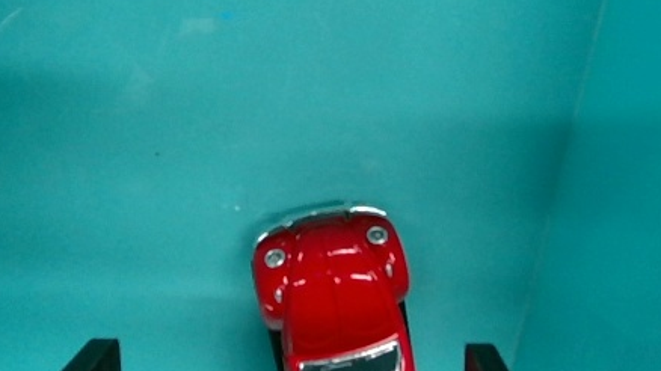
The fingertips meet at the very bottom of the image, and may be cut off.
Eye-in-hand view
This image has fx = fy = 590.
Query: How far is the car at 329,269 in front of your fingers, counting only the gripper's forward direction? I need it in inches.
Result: 1.2 in
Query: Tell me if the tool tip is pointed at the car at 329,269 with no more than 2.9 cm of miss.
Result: yes
